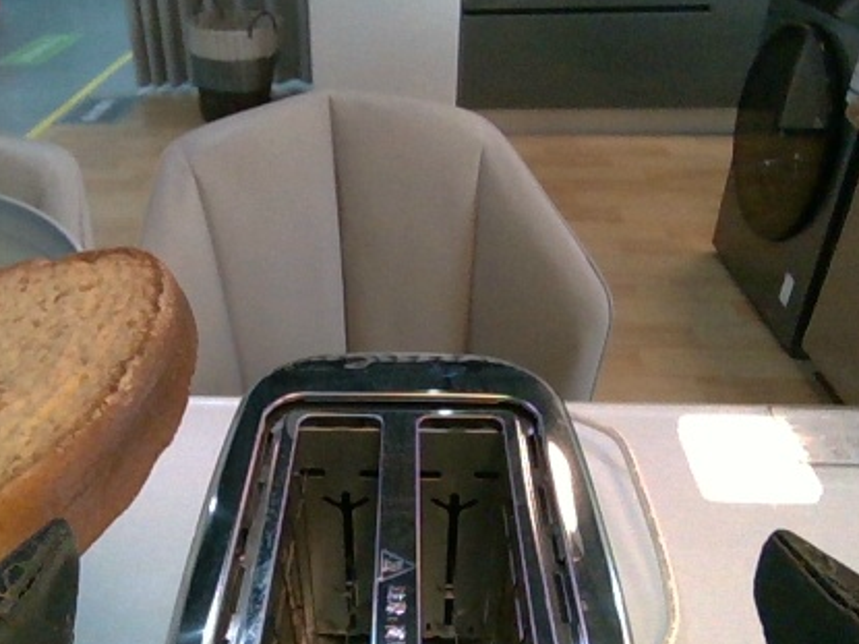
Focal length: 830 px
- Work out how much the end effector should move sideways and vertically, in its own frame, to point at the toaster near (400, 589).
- Right 1.0 centimetres; down 13.7 centimetres
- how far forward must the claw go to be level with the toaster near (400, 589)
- Around 13.2 centimetres
